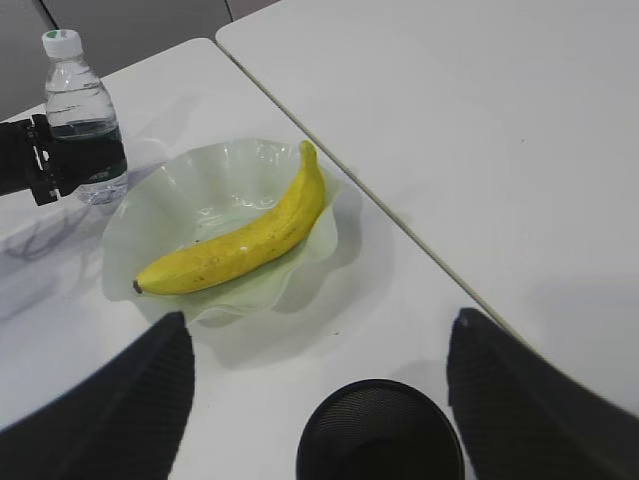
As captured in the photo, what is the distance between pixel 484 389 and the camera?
0.318 feet

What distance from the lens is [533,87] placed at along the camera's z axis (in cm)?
58.8

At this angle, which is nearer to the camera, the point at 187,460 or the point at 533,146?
the point at 187,460

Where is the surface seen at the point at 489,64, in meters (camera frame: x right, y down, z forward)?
(0.215, -0.201, 0.632)

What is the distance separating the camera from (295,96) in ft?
2.166

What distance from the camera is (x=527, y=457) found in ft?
0.260

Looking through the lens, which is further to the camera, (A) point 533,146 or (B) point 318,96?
(B) point 318,96

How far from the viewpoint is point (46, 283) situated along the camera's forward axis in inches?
20.02

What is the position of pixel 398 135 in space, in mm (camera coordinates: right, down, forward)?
(90, -100, 574)

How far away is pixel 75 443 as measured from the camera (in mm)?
68

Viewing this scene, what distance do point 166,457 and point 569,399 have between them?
0.256 ft

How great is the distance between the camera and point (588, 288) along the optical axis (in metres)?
0.407

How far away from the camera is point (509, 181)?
1.635ft

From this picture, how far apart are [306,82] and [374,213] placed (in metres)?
0.266

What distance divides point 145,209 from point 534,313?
369 mm

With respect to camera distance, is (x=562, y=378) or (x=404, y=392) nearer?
(x=562, y=378)

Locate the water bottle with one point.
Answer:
[85,120]

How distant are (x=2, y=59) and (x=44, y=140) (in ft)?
2.878
